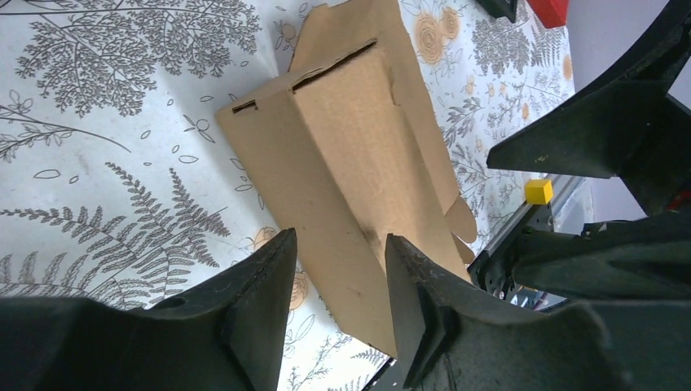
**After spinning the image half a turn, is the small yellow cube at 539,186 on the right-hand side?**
no

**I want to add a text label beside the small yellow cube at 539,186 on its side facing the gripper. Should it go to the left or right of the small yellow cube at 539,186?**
left

